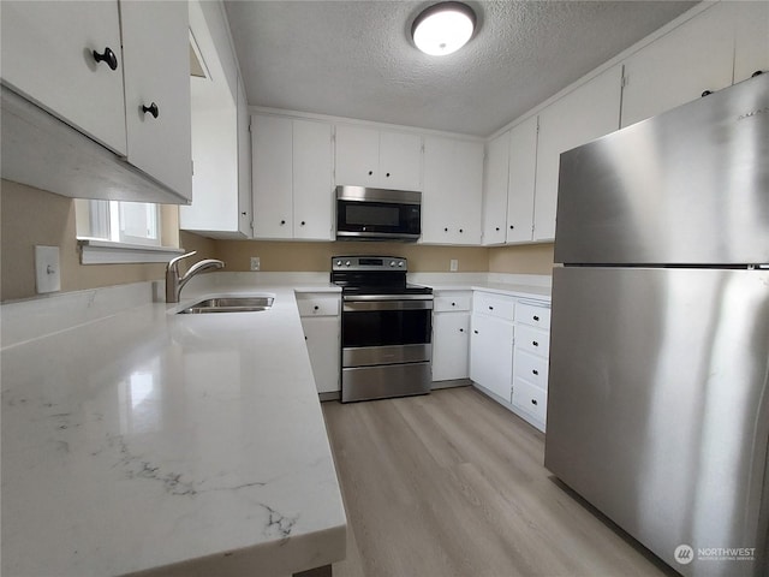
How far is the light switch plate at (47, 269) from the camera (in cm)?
81.1
